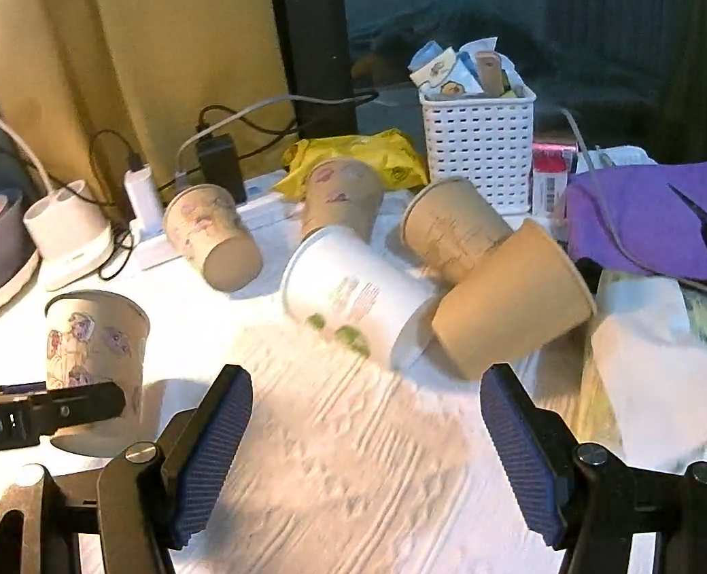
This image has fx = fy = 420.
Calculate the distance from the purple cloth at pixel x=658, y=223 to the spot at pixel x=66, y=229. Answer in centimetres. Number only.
58.4
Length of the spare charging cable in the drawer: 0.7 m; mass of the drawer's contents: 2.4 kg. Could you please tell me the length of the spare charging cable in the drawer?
0.7 m
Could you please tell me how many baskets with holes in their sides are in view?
One
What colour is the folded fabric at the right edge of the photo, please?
Purple
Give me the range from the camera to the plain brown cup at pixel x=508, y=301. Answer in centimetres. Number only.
20.3
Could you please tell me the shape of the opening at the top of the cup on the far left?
Round
